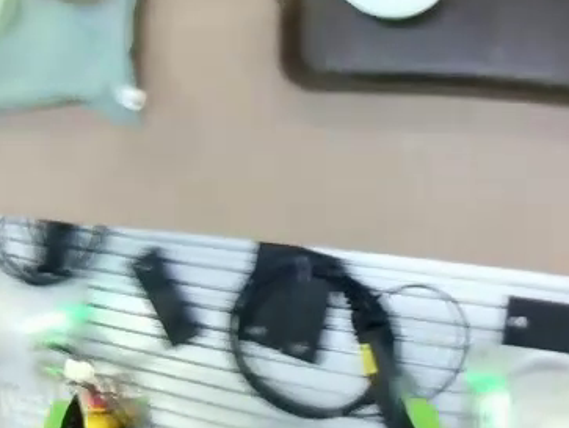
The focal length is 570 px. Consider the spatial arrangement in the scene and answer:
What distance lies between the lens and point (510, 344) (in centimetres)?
65.4

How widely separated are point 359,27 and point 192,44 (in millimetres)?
191

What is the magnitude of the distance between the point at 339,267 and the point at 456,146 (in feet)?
0.816

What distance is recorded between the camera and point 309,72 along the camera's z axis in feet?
1.897

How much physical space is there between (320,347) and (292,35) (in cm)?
39.6

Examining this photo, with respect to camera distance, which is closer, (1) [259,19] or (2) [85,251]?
(1) [259,19]

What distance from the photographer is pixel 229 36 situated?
605 millimetres

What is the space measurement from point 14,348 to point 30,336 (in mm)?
37

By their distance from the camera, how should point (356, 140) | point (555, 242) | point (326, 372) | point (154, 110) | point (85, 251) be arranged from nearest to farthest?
point (555, 242) < point (356, 140) < point (154, 110) < point (326, 372) < point (85, 251)

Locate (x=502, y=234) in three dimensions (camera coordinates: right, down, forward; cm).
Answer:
(21.2, 1.7, 52.7)

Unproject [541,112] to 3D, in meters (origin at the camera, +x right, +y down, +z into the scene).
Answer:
(0.248, -0.101, 0.507)

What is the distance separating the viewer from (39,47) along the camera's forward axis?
0.684 metres

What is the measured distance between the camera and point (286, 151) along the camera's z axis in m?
0.593

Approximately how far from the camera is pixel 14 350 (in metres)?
0.777

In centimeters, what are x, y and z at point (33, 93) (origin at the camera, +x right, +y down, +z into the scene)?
(-32.4, -16.4, 68.5)

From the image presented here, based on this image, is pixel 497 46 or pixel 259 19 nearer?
pixel 497 46

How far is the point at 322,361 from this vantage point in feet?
2.420

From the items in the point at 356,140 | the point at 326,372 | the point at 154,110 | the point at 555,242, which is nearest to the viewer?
the point at 555,242

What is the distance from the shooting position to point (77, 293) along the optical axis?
0.863 m

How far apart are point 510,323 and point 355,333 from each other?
7.72 inches

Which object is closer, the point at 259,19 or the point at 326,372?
the point at 259,19

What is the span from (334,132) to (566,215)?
0.246 meters

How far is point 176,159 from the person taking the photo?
635 millimetres
